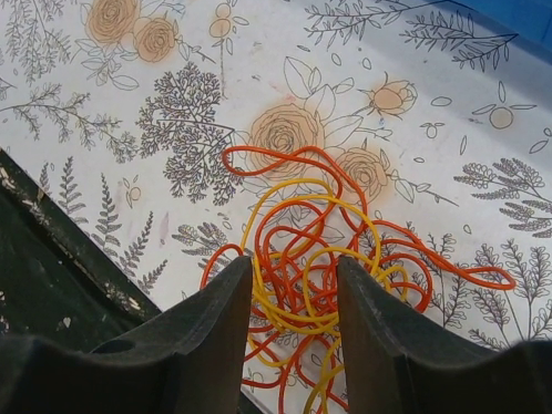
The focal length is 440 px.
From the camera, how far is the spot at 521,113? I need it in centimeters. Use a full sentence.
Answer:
From the viewpoint of this photo, the spot at 521,113 is 17.4 centimeters away.
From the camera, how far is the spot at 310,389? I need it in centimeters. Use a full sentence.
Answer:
From the viewpoint of this photo, the spot at 310,389 is 19.3 centimeters away.
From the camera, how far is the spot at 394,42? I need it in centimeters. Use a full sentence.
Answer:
From the viewpoint of this photo, the spot at 394,42 is 19.9 centimeters away.
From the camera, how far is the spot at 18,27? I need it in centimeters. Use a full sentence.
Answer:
From the viewpoint of this photo, the spot at 18,27 is 30.4 centimeters away.
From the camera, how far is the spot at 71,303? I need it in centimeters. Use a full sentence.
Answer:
From the viewpoint of this photo, the spot at 71,303 is 25.9 centimeters away.
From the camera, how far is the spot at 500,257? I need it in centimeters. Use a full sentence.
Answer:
From the viewpoint of this photo, the spot at 500,257 is 17.0 centimeters away.
